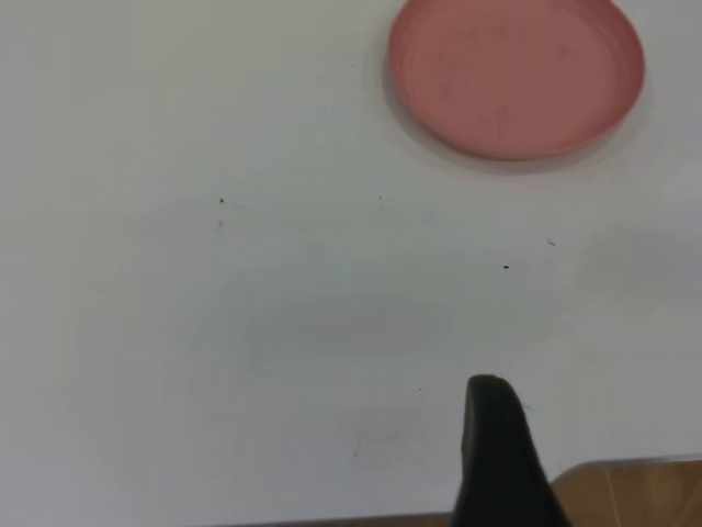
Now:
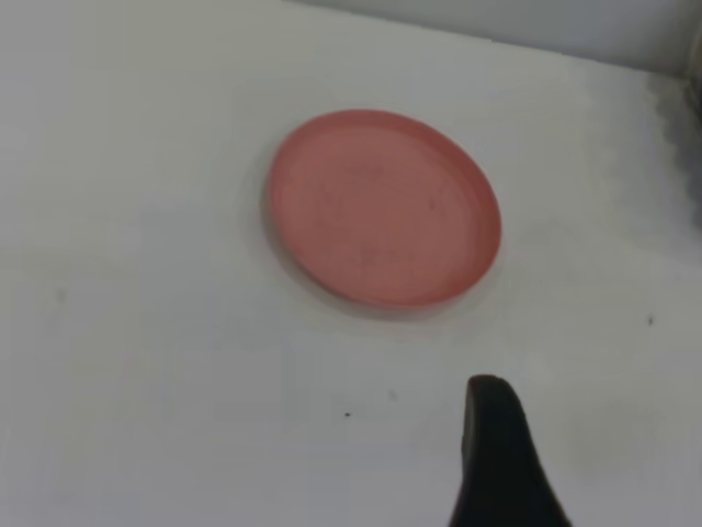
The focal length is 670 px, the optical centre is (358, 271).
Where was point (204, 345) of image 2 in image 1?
[354, 221]
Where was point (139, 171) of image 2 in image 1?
[266, 75]
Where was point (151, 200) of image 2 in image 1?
[282, 99]
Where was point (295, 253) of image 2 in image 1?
[426, 121]
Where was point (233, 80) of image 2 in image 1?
out of view
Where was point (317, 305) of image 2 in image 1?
[457, 169]
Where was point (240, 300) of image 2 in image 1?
[380, 176]
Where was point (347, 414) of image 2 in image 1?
[504, 266]
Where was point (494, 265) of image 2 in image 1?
[642, 98]
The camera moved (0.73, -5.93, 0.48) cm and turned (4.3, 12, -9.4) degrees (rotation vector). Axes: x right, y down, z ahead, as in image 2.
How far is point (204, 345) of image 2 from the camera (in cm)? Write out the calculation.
Match in image 1: (354, 221)
Lens distortion: small
Corrected for the turn = (354, 221) rotated by (-4.3, -12, 9.4) degrees = (217, 259)
Disparity in y = 259 - 345 = -86 px
Pixels from centre = 259 - 271 = -12 px
Depth = (focal length · move down - pixels from centre · move ahead) / disparity = (670 · (-5.93) - (-12) · 0.48) / (-86) = (-3973.1 - (-5.76)) / (-86) = -3967.34 / (-86) = 46.1 cm
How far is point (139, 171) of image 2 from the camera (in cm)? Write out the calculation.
Match in image 1: (266, 75)
Lens distortion: small
Corrected for the turn = (266, 75) rotated by (-4.3, -12, 9.4) degrees = (152, 96)
Disparity in y = 96 - 171 = -75 px
Pixels from centre = 96 - 271 = -175 px
Depth = (focal length · move down - pixels from centre · move ahead) / disparity = (670 · (-5.93) - (-175) · 0.48) / (-75) = (-3973.1 - (-84)) / (-75) = -3889.1 / (-75) = 51.9 cm
